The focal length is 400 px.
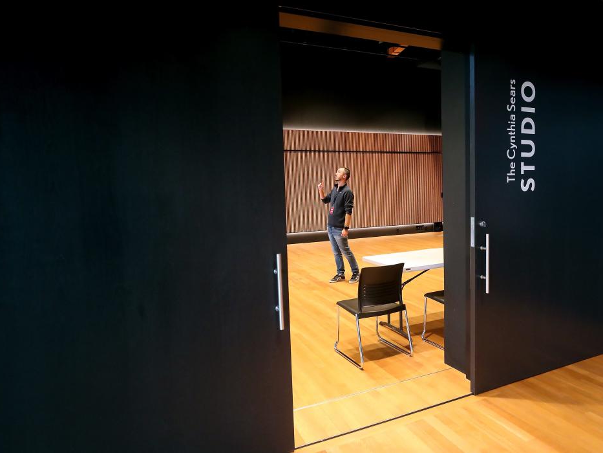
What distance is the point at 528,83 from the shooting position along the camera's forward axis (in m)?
3.02

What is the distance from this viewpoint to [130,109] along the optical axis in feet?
6.22

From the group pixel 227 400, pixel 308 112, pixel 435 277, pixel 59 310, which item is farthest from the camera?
pixel 308 112

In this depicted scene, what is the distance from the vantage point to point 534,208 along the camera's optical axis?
3.12 metres

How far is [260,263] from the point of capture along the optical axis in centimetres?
223

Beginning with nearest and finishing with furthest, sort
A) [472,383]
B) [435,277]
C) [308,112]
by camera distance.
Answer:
[472,383]
[435,277]
[308,112]

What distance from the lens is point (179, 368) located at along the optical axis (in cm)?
207

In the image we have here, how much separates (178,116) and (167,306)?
953 millimetres

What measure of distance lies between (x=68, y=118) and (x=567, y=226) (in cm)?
362

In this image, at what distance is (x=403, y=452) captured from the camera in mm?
2330

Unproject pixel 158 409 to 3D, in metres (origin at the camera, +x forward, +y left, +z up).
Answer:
(2.03, 0.72, -0.93)

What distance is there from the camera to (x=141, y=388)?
6.53 ft

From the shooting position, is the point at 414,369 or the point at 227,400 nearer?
the point at 227,400

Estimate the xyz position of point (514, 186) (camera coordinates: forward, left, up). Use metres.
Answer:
(3.02, -1.61, 0.30)

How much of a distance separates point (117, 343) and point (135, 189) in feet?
2.46

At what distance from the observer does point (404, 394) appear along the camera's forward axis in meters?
2.99

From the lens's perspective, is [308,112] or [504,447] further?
[308,112]

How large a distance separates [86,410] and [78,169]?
1.13m

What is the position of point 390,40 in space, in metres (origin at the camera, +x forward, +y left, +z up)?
(2.71, -0.60, 1.26)

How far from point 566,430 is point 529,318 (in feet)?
2.87

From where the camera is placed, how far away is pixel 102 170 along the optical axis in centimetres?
186

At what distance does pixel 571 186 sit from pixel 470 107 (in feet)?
4.03

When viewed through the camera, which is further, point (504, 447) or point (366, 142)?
point (366, 142)
